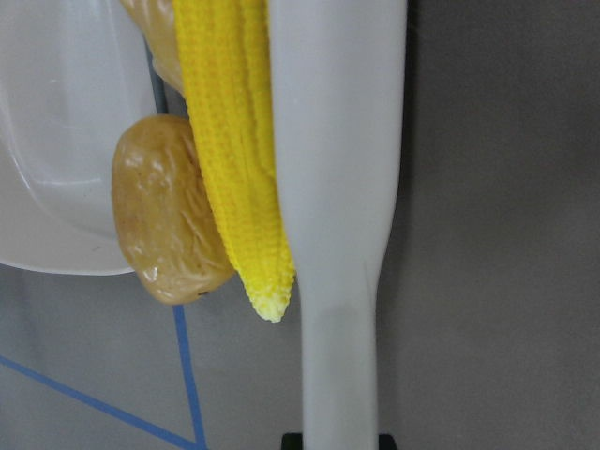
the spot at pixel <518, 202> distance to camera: 16.1 centimetres
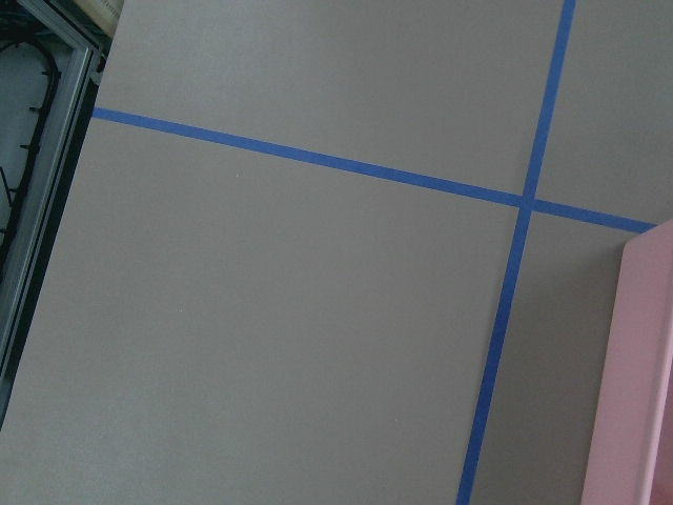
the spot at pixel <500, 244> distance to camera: 40.3 centimetres
